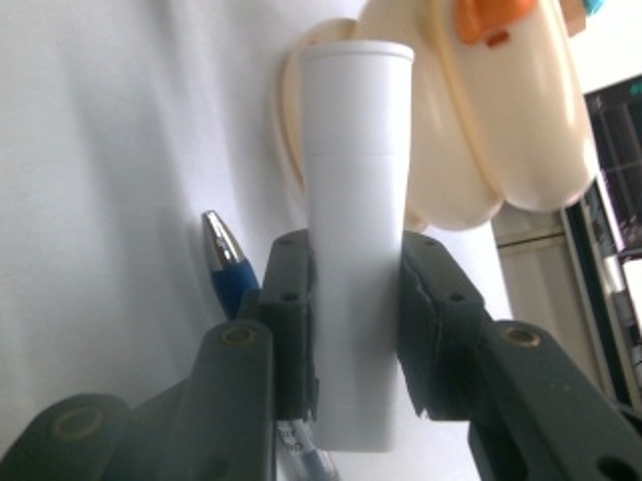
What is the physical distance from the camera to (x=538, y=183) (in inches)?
5.66

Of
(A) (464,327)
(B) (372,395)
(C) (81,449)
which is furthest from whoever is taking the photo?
(B) (372,395)

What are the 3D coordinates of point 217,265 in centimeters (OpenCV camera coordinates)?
(-2.8, 0.7, 12.0)

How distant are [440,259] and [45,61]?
0.097 m

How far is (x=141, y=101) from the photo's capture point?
117 mm

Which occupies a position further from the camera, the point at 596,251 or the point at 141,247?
the point at 596,251

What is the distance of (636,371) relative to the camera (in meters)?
1.371

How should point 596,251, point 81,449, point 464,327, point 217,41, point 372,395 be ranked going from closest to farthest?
point 81,449
point 464,327
point 372,395
point 217,41
point 596,251

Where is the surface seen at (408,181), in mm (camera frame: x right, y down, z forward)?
(30, -21, 152)

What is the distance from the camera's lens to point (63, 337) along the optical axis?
8.7cm

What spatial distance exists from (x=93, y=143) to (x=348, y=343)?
7.5 cm

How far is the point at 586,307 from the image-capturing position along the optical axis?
1.365 metres

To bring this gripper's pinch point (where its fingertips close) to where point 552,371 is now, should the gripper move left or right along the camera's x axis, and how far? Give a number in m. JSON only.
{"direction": "right", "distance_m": 0.025}

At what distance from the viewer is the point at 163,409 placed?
0.203 ft

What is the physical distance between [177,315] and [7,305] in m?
0.039

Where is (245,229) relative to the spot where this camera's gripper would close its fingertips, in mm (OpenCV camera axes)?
(-32, -10, 28)

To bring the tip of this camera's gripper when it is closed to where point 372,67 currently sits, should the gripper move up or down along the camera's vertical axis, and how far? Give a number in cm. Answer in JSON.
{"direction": "up", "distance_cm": 3.7}

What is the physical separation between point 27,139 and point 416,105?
10.5 centimetres

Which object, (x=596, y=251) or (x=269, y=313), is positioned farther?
(x=596, y=251)

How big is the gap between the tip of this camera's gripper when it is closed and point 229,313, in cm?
3.7

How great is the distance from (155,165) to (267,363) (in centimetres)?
7.5

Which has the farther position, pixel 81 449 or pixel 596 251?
pixel 596 251

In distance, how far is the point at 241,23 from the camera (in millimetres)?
163

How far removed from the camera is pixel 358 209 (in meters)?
0.082

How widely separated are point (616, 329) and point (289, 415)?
1.606 meters

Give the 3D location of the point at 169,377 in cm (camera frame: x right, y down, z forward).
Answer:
(-3.7, 3.3, 10.5)

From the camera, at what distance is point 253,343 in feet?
0.217
